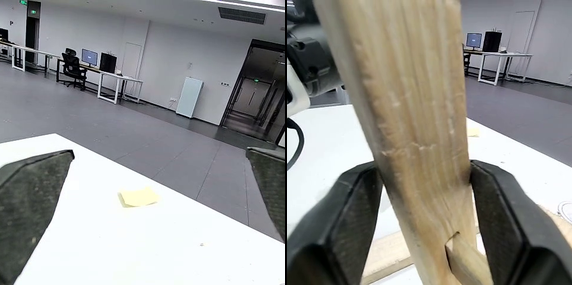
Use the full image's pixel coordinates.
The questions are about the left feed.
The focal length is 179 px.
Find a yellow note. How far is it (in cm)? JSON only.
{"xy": [138, 198], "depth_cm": 41.2}
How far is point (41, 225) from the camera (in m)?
0.072
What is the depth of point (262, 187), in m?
0.083
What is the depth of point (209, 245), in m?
0.341
